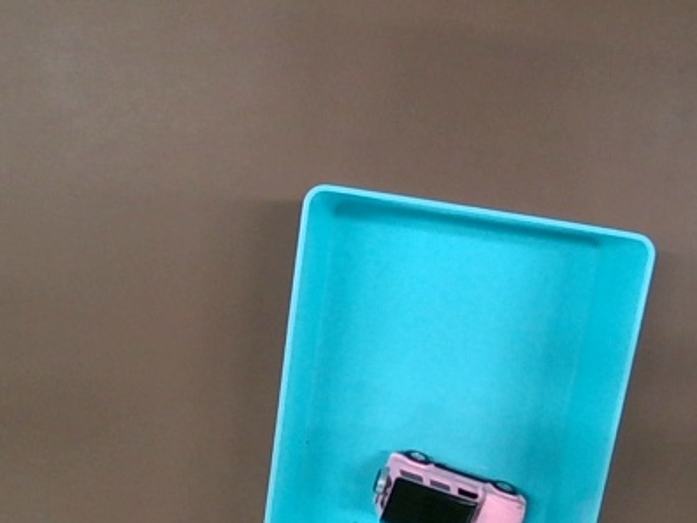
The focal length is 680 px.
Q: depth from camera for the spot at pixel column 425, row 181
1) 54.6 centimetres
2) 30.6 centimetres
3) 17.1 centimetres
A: 1
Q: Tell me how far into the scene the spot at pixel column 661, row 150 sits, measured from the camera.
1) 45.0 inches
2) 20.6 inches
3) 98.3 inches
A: 2
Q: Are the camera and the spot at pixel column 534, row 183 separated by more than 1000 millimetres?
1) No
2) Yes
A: 1
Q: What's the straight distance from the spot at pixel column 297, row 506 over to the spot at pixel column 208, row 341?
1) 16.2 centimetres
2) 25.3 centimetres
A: 1
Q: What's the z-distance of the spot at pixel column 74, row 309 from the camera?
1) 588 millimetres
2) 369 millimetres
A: 1
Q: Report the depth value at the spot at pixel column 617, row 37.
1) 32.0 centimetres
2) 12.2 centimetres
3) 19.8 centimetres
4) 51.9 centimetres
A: 4
